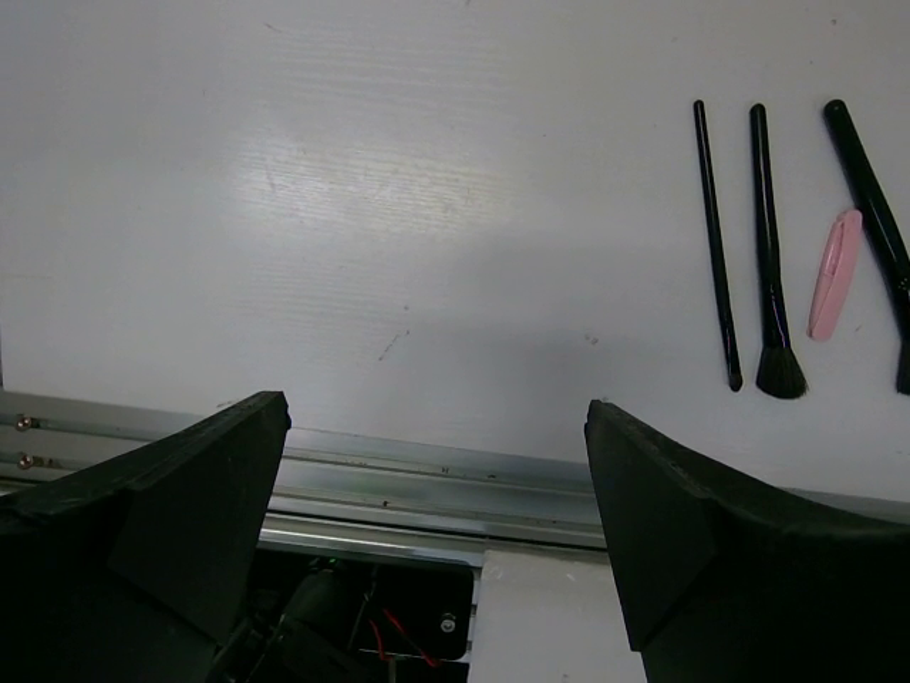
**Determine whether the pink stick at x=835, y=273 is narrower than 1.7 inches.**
Yes.

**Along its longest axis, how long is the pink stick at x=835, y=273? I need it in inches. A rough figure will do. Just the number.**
3

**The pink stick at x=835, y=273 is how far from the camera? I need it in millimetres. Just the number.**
335

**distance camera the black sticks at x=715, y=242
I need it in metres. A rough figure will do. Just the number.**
0.33

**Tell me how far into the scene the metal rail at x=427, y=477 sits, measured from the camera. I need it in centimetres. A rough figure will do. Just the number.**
39

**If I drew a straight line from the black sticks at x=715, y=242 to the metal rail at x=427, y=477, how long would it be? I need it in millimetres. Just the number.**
238

